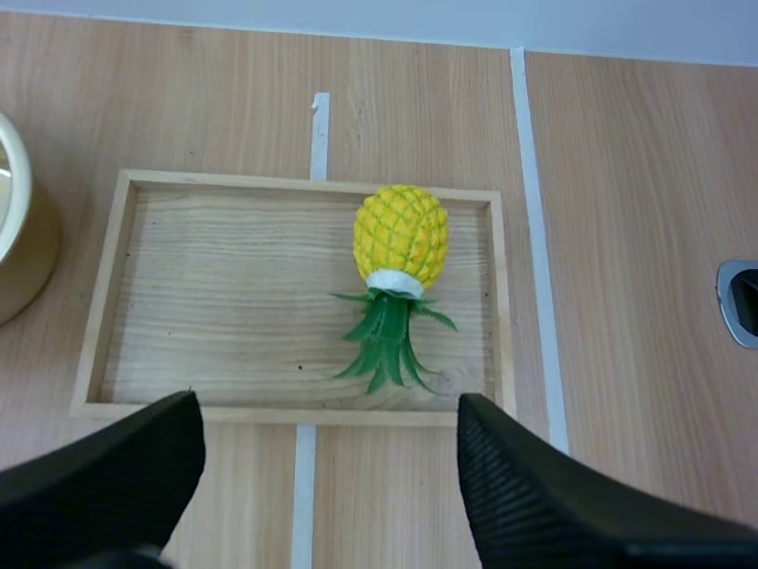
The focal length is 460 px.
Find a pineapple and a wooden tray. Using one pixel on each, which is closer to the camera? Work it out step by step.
Pineapple: at (400, 222), depth ~ 26.4 cm
Wooden tray: at (222, 267), depth ~ 30.6 cm
Compare the depths: 26.4 < 30.6
Closer: pineapple
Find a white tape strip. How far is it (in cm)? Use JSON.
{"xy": [546, 311], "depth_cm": 32.6}
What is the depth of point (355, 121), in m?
0.36
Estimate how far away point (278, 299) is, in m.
0.30
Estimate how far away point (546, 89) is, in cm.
38.2
